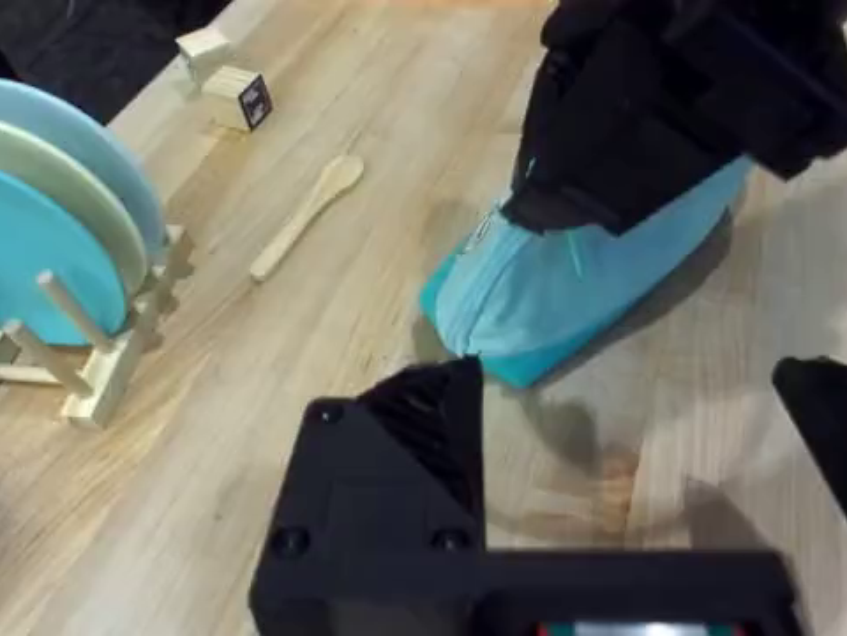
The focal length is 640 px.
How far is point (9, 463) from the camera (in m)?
0.310
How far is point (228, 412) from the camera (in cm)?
32.4
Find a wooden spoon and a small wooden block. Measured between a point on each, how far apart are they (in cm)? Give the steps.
Wooden spoon: pixel (343, 174), depth ≈ 41.9 cm
Small wooden block: pixel (237, 94), depth ≈ 42.8 cm
Offset across the image ≈ 9.1 cm
Depth offset = 42.8 − 41.9 = 0.9 cm
Straight-line distance = √(offset across the image² + depth offset²) = √(9.1² + 0.9²) = 9.1 cm
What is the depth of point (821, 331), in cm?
34.6
